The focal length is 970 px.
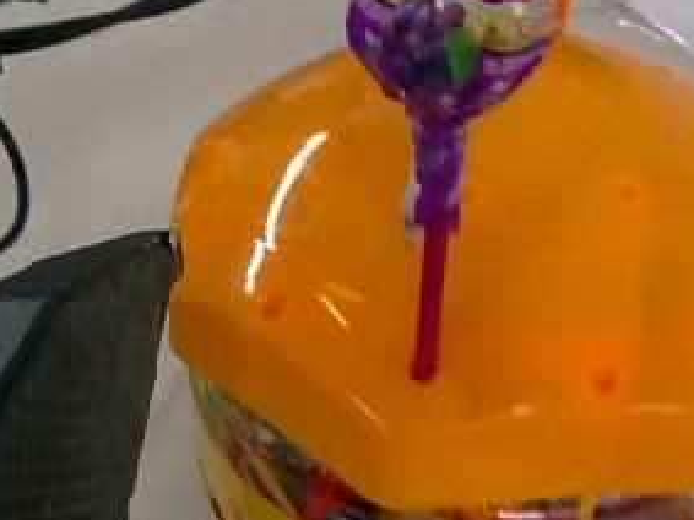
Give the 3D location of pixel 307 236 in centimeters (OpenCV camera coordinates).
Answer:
(-0.7, -0.4, 17.5)

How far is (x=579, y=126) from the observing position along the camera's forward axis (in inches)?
7.13

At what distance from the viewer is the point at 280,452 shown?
0.577 ft

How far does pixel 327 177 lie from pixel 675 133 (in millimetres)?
70

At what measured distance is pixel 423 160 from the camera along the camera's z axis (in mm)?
130

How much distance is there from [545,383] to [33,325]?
0.306 ft

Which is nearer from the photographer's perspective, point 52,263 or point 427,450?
point 52,263

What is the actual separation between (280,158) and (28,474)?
125mm

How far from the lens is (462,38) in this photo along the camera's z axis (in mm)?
113

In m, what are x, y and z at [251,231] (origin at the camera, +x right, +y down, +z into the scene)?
(-0.017, -0.005, 0.179)

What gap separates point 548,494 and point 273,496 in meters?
0.052

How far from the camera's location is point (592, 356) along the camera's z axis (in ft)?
0.496

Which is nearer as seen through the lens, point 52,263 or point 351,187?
point 52,263

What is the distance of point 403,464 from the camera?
0.154 meters

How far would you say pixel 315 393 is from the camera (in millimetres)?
160

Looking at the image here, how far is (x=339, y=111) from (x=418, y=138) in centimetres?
7.3

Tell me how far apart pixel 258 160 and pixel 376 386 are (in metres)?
0.058

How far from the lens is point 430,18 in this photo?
11.3 cm

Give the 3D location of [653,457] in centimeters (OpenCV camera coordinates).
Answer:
(5.0, 3.2, 15.5)

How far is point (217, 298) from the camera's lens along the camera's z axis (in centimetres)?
17.3
